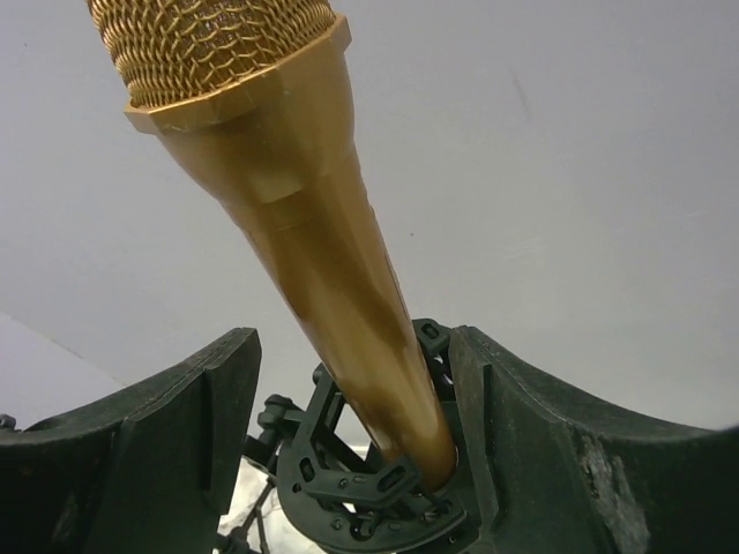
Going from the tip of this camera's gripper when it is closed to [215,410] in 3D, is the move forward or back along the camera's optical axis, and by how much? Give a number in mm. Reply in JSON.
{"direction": "back", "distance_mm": 45}

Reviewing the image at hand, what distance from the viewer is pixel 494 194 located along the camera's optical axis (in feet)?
0.789

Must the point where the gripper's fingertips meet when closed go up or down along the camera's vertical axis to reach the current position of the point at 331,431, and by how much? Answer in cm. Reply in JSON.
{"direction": "down", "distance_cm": 4.5}

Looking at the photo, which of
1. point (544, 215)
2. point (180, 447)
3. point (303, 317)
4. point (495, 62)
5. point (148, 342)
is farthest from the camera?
point (148, 342)

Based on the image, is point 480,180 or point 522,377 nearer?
point 522,377

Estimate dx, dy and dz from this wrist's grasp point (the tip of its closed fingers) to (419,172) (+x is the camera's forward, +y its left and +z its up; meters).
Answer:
(0.096, -0.032, 0.077)

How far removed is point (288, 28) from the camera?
7.8 centimetres

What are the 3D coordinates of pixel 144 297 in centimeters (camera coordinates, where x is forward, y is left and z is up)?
(44.8, 22.6, -1.8)

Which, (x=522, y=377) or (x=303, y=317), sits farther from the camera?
(x=303, y=317)

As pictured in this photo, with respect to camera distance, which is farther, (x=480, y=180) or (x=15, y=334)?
(x=15, y=334)

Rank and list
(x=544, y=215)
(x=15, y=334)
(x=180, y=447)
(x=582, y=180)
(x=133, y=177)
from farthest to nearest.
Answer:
1. (x=15, y=334)
2. (x=133, y=177)
3. (x=544, y=215)
4. (x=582, y=180)
5. (x=180, y=447)

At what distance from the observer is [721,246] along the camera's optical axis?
221 mm

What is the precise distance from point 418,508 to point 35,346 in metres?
0.628

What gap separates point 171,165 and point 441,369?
22.5cm

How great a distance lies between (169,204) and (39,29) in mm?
122

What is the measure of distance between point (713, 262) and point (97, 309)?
55.4 cm

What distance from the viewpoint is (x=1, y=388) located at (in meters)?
0.552

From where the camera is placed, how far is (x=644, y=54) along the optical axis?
0.567 ft

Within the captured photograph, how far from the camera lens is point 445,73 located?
202mm

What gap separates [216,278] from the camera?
15.09 inches

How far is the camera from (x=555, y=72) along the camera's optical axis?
18.7 centimetres

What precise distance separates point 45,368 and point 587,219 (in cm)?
66.8

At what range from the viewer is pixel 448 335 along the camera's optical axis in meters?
0.193

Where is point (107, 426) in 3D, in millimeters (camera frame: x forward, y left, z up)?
(70, 42, -23)

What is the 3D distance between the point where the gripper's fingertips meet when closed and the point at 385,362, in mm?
16

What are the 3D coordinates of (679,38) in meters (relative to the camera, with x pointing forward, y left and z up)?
(0.166, -0.114, 0.089)

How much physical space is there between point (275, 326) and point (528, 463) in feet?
1.163
